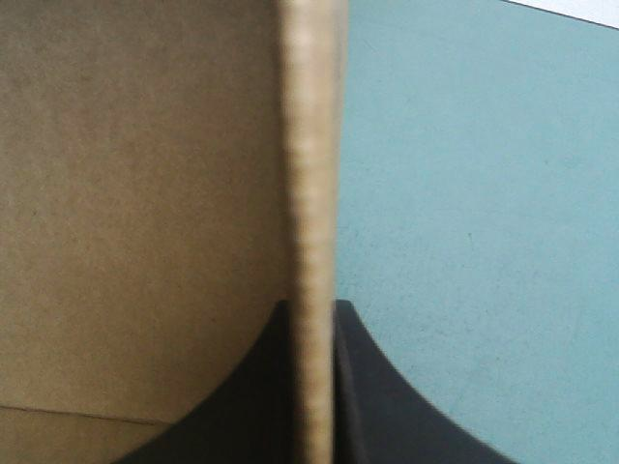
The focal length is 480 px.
Tell me the distance between pixel [436, 159] and pixel [360, 175]. Measure in inches. -> Roughly 2.5 in
Can you measure pixel [462, 190] to pixel [570, 389] (inches)? -> Roughly 6.1 in
Is pixel [570, 389] farther from the camera than pixel [496, 58], or is it the other way around? -> Pixel [496, 58]
Need depth of pixel [436, 159] from the camera. Measure in inches. -> Roughly 15.0 in
